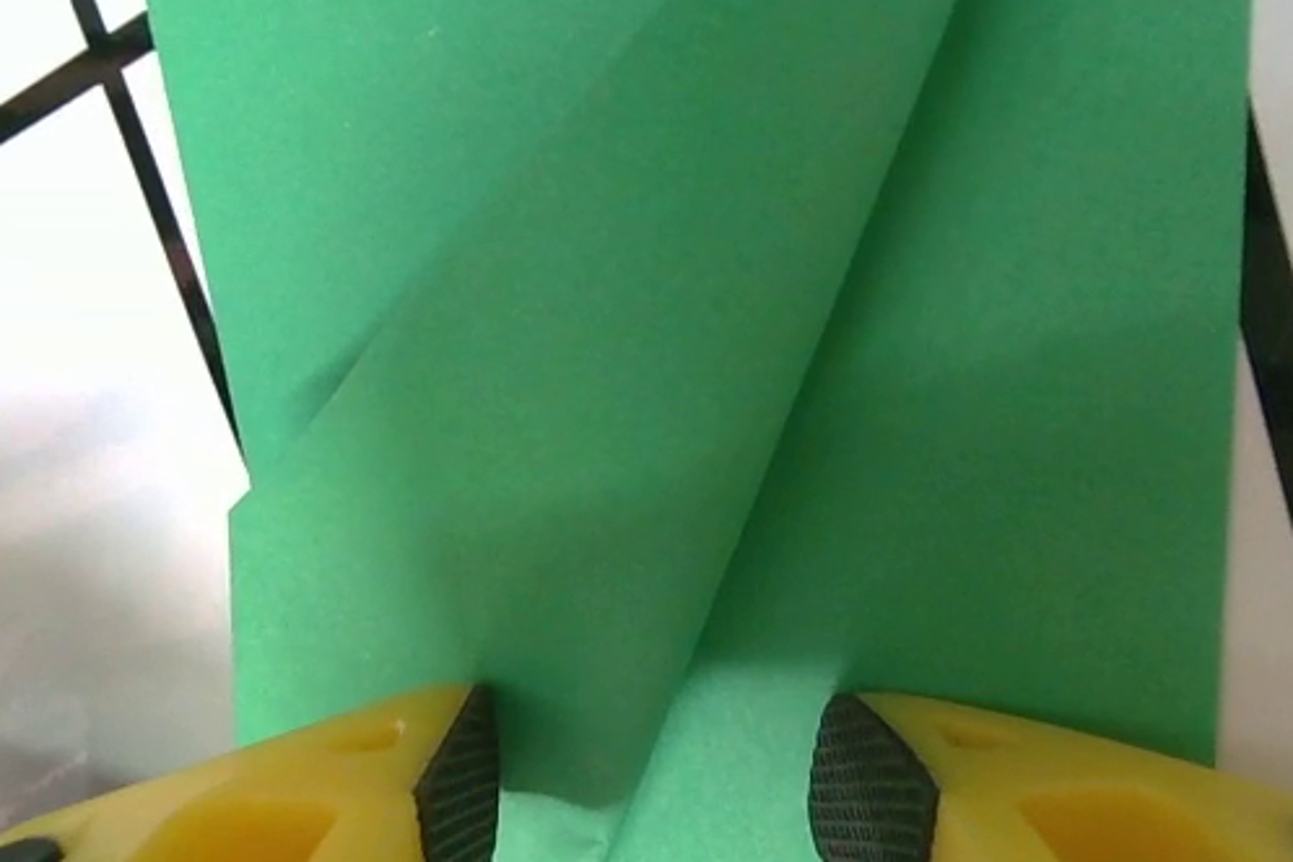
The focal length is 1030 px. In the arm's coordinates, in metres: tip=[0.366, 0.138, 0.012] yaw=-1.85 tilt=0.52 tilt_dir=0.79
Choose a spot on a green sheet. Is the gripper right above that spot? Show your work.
Green sheet: at (715, 180)
Where the gripper would land: (679, 728)
Offset right in the image ~ 0.006 m
Offset up in the image ~ 0.049 m
Image right, in the arm's axes = (cos(yaw), sin(yaw)) = (cos(-1.85), sin(-1.85)) = (-0.276, -0.961)
Image up, in the arm's axes = (-sin(yaw), cos(yaw)) = (0.961, -0.276)
Move = offset right * image right + offset up * image up = 0.006 * (-0.276, -0.961) + 0.049 * (0.961, -0.276) = (0.045, -0.019) m
New position = tip + move = (0.366, 0.138) + (0.045, -0.019) = (0.411, 0.119) m
Distance to move = sqrt(0.045**2 + (-0.019)**2) = 0.049 m
Lined up (within 0.02 m)? 0.049 >= 0.02, so no
